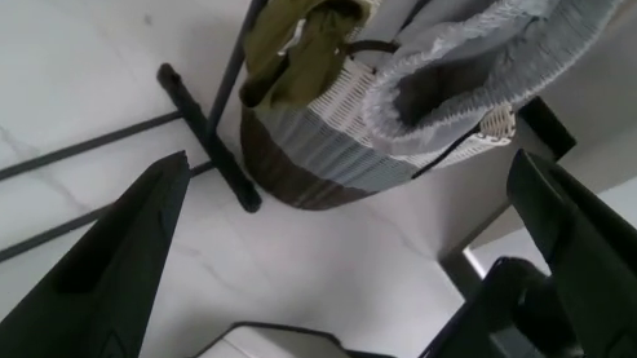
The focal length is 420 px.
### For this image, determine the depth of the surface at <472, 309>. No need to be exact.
About 50cm.

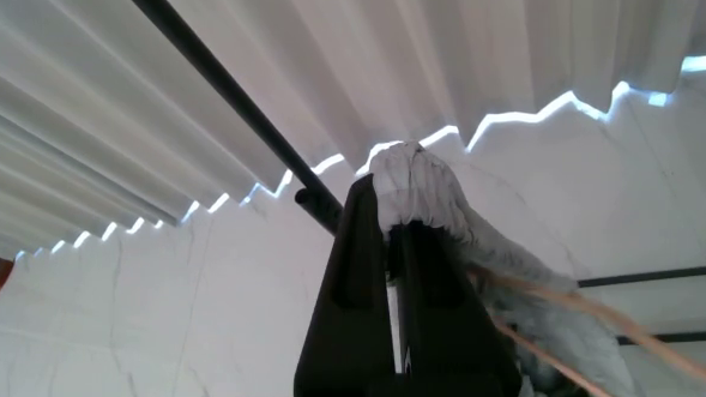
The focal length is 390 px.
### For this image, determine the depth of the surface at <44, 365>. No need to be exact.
About 171cm.

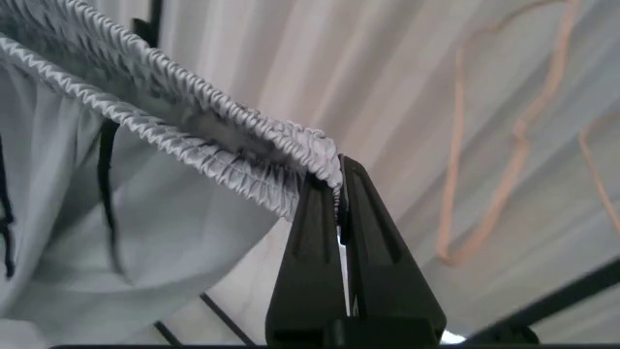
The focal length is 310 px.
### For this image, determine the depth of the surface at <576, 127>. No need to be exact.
About 76cm.

